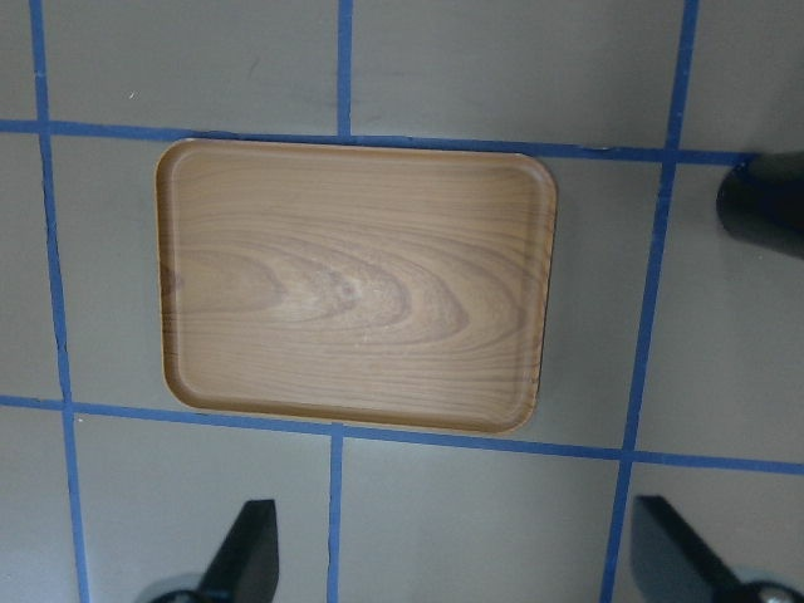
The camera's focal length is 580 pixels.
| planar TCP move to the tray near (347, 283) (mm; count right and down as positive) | [-59, -41] |
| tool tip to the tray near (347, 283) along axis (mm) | 310 |
